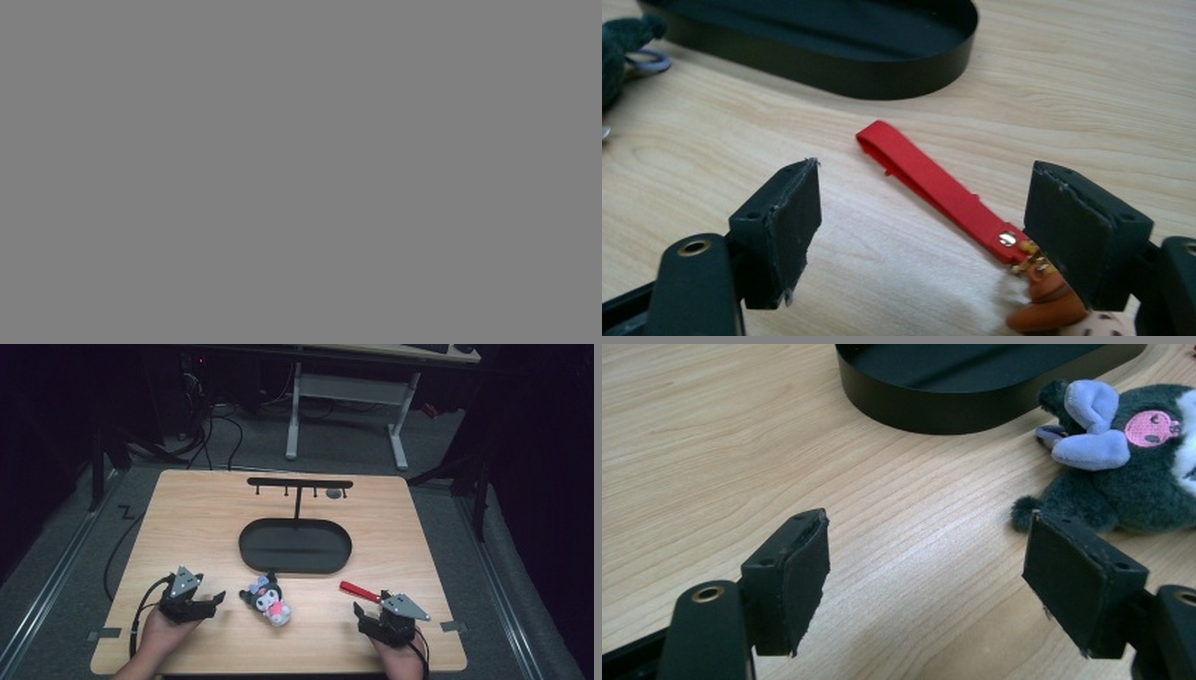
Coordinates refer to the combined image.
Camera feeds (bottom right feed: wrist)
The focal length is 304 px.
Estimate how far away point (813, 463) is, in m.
0.183
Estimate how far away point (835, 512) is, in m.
0.161
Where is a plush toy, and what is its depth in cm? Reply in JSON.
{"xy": [1135, 476], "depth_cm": 12.7}
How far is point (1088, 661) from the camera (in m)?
0.117
